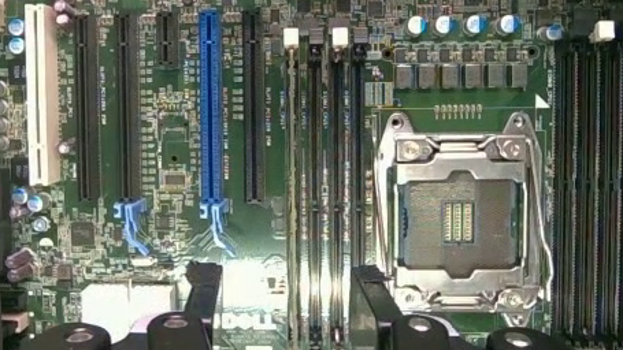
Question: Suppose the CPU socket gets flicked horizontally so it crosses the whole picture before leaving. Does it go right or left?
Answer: Left.

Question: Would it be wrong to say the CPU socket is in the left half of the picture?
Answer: Yes.

